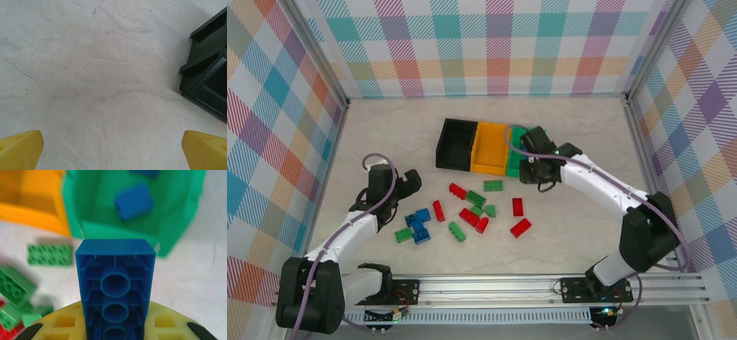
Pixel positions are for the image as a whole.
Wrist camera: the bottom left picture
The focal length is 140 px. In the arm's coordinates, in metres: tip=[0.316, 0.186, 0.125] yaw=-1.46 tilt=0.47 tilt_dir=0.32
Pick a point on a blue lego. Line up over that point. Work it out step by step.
Blue lego: pixel (115, 283)
Spot straight below the gripper: (114, 307)
Error right in the image ~ 0.003 m
Error up in the image ~ 0.021 m
Image right, in the arm's axes = (cos(yaw), sin(yaw)) = (cos(-1.46), sin(-1.46)) = (0.111, -0.994)
Image up, in the arm's axes = (-sin(yaw), cos(yaw)) = (0.994, 0.111)
Move = error right * image right + error up * image up = 0.003 * (0.111, -0.994) + 0.021 * (0.994, 0.111) = (0.021, -0.001) m
New position = tip + move = (0.316, 0.186) + (0.021, -0.001) = (0.337, 0.185) m
Distance to move = sqrt(0.021**2 + (-0.001)**2) = 0.021 m
Lined up before the move (within 0.02 m)? 0.021 >= 0.02, so no
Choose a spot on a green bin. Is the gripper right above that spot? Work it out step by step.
Green bin: pixel (92, 212)
Spot straight below the gripper: (114, 307)
Error right in the image ~ -0.040 m
Error up in the image ~ 0.096 m
Image right, in the arm's axes = (cos(yaw), sin(yaw)) = (cos(-1.46), sin(-1.46)) = (0.111, -0.994)
Image up, in the arm's axes = (-sin(yaw), cos(yaw)) = (0.994, 0.111)
Move = error right * image right + error up * image up = -0.040 * (0.111, -0.994) + 0.096 * (0.994, 0.111) = (0.091, 0.050) m
New position = tip + move = (0.316, 0.186) + (0.091, 0.050) = (0.407, 0.236) m
Distance to move = sqrt(0.091**2 + 0.050**2) = 0.104 m
Lined up (within 0.02 m)? 0.104 >= 0.02, so no
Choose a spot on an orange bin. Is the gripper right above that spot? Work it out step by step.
Orange bin: pixel (32, 202)
Spot straight below the gripper: (114, 307)
Error right in the image ~ -0.136 m
Error up in the image ~ 0.119 m
Image right, in the arm's axes = (cos(yaw), sin(yaw)) = (cos(-1.46), sin(-1.46)) = (0.111, -0.994)
Image up, in the arm's axes = (-sin(yaw), cos(yaw)) = (0.994, 0.111)
Move = error right * image right + error up * image up = -0.136 * (0.111, -0.994) + 0.119 * (0.994, 0.111) = (0.103, 0.148) m
New position = tip + move = (0.316, 0.186) + (0.103, 0.148) = (0.419, 0.334) m
Distance to move = sqrt(0.103**2 + 0.148**2) = 0.180 m
Lined up (within 0.02 m)? 0.180 >= 0.02, so no
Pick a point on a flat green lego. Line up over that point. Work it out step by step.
Flat green lego: pixel (49, 255)
Spot straight below the gripper: (114, 307)
Error right in the image ~ -0.101 m
Error up in the image ~ 0.036 m
Image right, in the arm's axes = (cos(yaw), sin(yaw)) = (cos(-1.46), sin(-1.46)) = (0.111, -0.994)
Image up, in the arm's axes = (-sin(yaw), cos(yaw)) = (0.994, 0.111)
Move = error right * image right + error up * image up = -0.101 * (0.111, -0.994) + 0.036 * (0.994, 0.111) = (0.025, 0.104) m
New position = tip + move = (0.316, 0.186) + (0.025, 0.104) = (0.341, 0.290) m
Distance to move = sqrt(0.025**2 + 0.104**2) = 0.107 m
Lined up before the move (within 0.02 m)? 0.107 >= 0.02, so no
